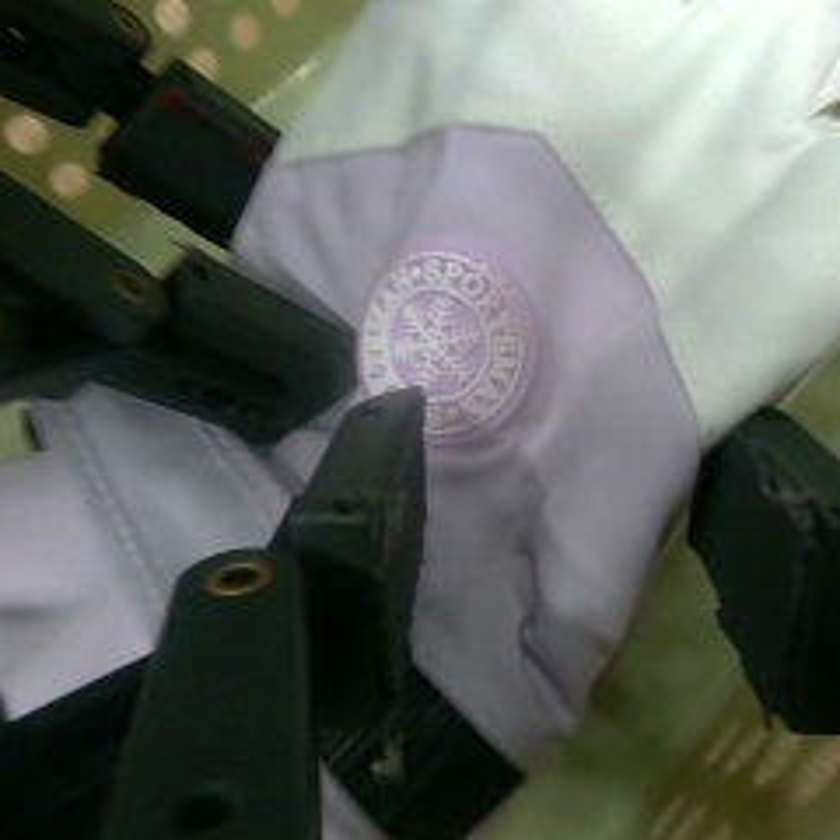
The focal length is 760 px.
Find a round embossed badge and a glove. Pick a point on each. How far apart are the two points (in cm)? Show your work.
Round embossed badge: pixel (446, 323), depth ≈ 9.5 cm
Glove: pixel (603, 201), depth ≈ 9.1 cm
Offset in the image plane ≈ 2.4 cm
Depth offset = 9.5 − 9.1 = 0.4 cm
Total distance = √(offset in the image plane² + depth offset²) = √(2.4² + 0.4²) = 2.4 cm
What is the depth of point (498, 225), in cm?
9.3
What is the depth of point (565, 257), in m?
0.092
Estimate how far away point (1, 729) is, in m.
0.053
